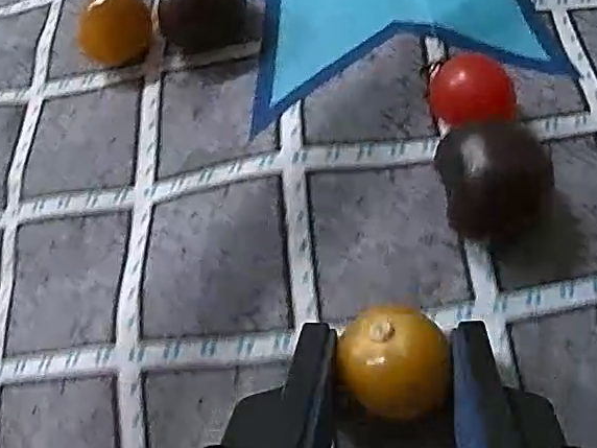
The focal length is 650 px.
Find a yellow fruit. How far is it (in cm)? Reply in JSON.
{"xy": [389, 355], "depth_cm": 11.0}
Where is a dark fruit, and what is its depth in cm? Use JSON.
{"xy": [205, 1], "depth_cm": 16.4}
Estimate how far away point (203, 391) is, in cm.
12.6
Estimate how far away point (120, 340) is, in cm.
13.1
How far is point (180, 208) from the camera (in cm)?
14.8
